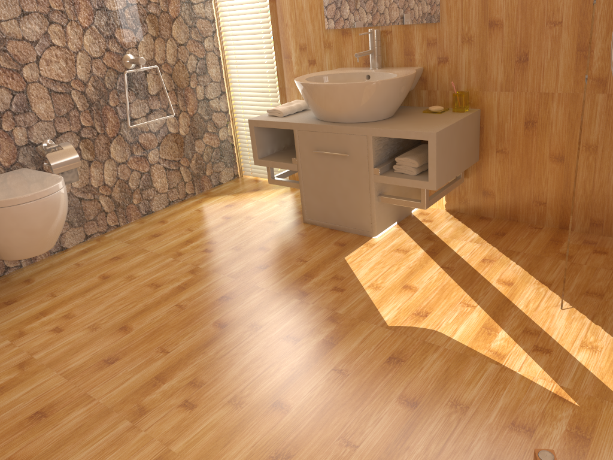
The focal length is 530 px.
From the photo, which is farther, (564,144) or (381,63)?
(381,63)

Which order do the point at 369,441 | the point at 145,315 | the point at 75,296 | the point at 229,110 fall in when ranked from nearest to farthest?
the point at 369,441 < the point at 145,315 < the point at 75,296 < the point at 229,110

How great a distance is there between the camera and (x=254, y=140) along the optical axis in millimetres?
3002

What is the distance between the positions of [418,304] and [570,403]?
0.68 metres

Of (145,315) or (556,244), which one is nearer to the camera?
(145,315)

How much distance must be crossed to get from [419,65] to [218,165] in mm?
1589

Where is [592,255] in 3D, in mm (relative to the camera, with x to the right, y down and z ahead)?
(1006, 90, 1868)

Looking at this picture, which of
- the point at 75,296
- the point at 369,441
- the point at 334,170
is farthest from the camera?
the point at 334,170

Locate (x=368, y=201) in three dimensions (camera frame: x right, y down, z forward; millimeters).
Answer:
(310, -142, 2658)

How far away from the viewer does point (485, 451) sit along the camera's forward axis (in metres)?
1.41

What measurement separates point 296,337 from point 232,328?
0.27 meters

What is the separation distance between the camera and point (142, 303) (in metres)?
2.32

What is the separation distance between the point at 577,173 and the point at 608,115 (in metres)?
0.20

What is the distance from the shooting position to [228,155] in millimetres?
3773

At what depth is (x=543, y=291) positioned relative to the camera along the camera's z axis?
2106 mm

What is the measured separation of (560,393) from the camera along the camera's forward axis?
1584 millimetres

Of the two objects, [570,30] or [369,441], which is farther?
[570,30]

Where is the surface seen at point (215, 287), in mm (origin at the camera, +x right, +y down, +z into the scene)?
(-409, 261, 2394)

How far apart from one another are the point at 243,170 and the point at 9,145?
1.62 metres

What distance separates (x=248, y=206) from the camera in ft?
11.0

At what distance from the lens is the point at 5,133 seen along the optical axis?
102 inches

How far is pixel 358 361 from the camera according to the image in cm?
181

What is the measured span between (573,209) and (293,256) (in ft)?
4.23
